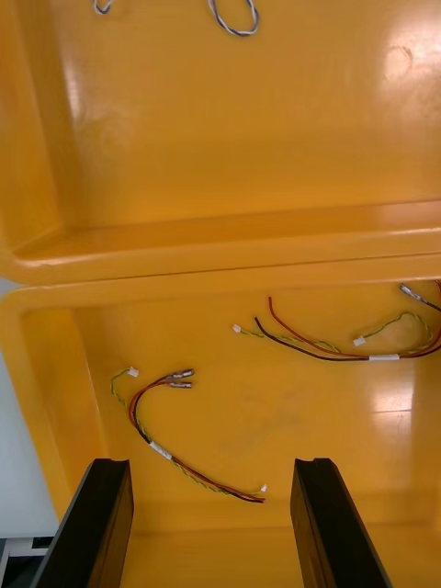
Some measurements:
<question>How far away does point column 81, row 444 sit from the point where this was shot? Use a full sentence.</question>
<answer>In camera coordinates, point column 81, row 444 has a depth of 27.9 centimeters.</answer>
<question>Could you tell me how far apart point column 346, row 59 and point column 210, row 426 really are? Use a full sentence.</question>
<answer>In the real scene, point column 346, row 59 and point column 210, row 426 are separated by 28.6 centimeters, point to point.</answer>
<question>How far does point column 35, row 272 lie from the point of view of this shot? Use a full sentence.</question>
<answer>From the viewpoint of this photo, point column 35, row 272 is 19.9 centimeters away.</answer>
